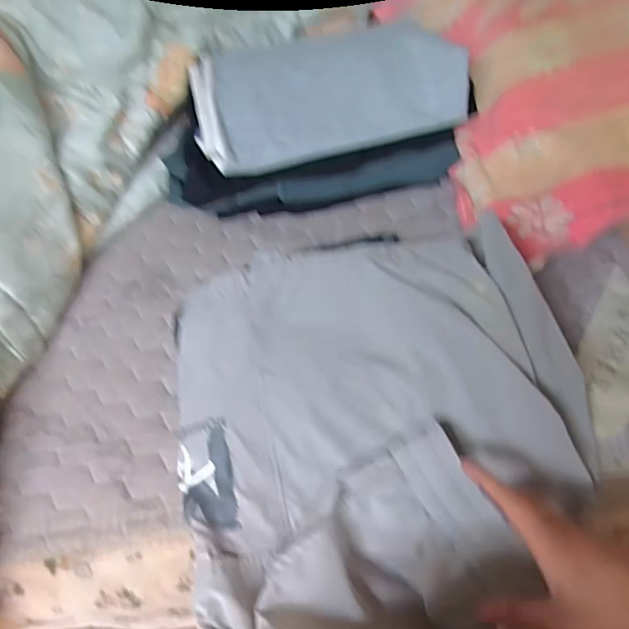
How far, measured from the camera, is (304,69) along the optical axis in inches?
24.90

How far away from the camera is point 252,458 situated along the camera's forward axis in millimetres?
434

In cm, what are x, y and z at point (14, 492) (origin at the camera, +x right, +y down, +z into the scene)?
(-26.7, 15.8, 47.6)

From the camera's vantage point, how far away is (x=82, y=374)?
538 millimetres

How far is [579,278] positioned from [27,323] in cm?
56.9

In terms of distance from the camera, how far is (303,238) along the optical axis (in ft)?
2.065

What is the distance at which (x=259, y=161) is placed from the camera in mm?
614

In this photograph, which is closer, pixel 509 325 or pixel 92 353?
pixel 509 325

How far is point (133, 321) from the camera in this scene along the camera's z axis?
0.573 m

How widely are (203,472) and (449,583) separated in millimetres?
212

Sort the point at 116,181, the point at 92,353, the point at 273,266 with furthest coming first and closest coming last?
the point at 116,181 → the point at 92,353 → the point at 273,266

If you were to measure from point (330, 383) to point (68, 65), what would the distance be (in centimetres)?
52.0

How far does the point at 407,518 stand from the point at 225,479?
150 mm

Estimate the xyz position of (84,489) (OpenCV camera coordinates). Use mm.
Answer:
(-202, 154, 471)

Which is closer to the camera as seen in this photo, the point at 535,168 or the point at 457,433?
the point at 457,433

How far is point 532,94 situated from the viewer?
64.4cm

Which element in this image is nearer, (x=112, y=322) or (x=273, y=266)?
(x=273, y=266)

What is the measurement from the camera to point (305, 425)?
1.446ft

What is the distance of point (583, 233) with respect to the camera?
56.8cm

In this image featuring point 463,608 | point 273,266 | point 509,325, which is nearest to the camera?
point 463,608

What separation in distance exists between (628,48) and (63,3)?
69.8 cm

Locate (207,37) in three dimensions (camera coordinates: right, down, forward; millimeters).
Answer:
(-136, -352, 680)

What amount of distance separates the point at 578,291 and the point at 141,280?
1.541ft
